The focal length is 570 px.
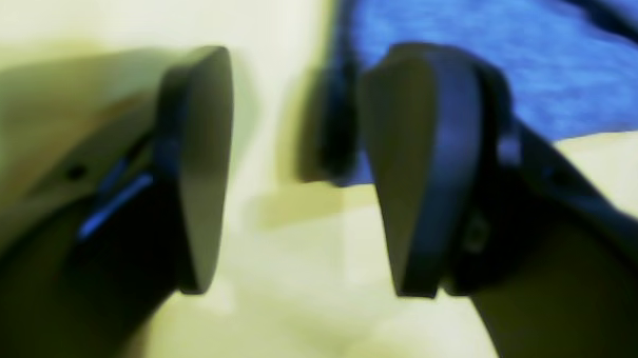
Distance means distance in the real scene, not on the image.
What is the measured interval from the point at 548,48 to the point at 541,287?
0.143 metres

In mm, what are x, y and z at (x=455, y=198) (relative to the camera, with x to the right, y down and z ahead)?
(20, 3, 86)

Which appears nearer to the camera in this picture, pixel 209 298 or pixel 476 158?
pixel 476 158

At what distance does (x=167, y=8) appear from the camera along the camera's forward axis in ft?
0.414

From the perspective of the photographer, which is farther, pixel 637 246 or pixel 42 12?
pixel 42 12

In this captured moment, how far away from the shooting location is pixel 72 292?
0.074 meters

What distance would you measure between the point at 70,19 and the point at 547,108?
0.161 m

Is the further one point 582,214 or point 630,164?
point 630,164

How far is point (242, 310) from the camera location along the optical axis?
0.163 metres

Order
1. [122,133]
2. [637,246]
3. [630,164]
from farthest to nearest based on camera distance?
[630,164]
[122,133]
[637,246]

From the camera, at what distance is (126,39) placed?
123 millimetres

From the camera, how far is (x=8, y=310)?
6.3 centimetres

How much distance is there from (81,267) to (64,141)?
2.21 inches

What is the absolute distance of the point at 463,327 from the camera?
0.766ft

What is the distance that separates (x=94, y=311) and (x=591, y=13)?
219mm

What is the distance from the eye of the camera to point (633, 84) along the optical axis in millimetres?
235

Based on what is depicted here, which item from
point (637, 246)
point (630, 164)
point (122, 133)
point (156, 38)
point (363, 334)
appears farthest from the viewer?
point (630, 164)

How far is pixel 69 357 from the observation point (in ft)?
0.245

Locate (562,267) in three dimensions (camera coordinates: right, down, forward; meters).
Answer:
(0.032, 0.011, 0.075)

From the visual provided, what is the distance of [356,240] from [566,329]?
0.109 meters

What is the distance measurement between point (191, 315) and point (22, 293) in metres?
0.091

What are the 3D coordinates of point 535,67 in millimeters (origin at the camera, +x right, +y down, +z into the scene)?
(76, -39, 196)

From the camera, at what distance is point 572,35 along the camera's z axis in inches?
8.42
